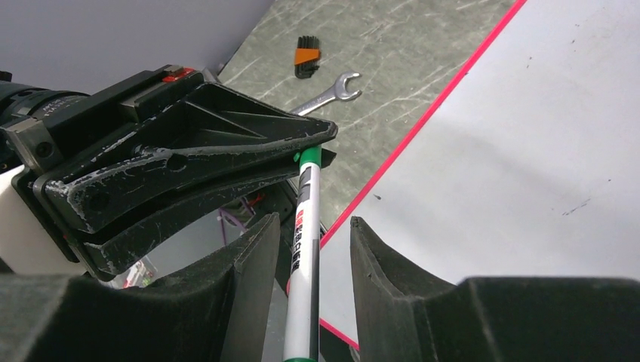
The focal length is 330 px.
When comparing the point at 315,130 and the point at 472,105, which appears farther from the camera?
the point at 472,105

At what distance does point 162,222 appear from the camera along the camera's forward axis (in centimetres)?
15.3

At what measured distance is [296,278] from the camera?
11.2 centimetres

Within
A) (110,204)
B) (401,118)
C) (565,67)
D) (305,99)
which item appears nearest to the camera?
(110,204)

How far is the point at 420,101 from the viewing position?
476 millimetres

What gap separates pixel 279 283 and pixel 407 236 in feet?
0.994

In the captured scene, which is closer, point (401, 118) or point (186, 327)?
point (186, 327)

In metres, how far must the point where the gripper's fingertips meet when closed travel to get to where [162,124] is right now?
0.088

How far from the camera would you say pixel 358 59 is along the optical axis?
0.534m

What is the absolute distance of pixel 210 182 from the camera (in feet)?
0.529

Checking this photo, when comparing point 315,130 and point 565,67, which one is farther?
point 565,67

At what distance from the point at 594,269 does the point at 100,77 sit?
768mm

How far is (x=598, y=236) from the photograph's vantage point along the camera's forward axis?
0.976ft

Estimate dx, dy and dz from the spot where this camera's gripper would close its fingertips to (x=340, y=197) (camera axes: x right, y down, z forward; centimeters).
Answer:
(2.8, 1.1, 37.3)

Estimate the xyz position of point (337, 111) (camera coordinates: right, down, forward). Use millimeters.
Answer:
(20, -111, 541)

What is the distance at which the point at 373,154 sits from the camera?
502 millimetres

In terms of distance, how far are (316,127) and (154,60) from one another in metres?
0.587

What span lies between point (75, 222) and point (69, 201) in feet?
0.041

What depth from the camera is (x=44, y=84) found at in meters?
0.541

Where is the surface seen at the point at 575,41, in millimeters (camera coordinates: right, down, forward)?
(202, -111, 262)

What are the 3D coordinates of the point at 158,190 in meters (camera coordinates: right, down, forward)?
(-0.074, 0.005, 0.143)

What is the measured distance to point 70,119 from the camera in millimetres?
133

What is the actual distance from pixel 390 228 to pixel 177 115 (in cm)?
21.2

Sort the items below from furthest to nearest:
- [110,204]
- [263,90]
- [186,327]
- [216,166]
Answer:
[263,90] → [216,166] → [110,204] → [186,327]

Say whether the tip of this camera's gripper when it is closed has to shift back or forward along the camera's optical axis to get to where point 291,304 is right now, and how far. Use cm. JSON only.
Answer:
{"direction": "back", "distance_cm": 4.3}

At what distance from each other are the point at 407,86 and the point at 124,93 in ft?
1.345

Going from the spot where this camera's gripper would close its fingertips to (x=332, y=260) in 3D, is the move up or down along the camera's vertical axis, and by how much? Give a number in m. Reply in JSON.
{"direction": "down", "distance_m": 0.061}
